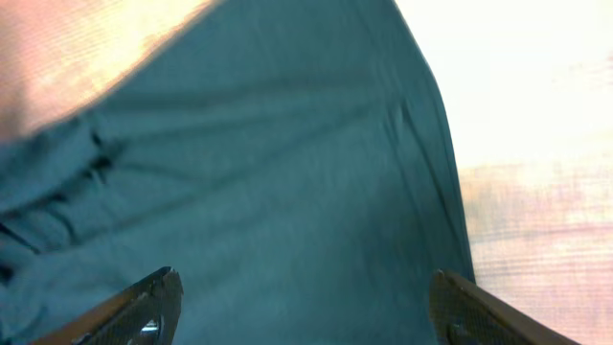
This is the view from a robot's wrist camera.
(1) Is the dark cloth at (x=254, y=172) left or right of the gripper, and by how much, in centimetres?
Solution: left: 4.1 centimeters
(2) find the forward offset of the dark cloth at (x=254, y=172) from the fingertips along the approach axis
Measure in centimetres.
Solution: approximately 15.7 centimeters
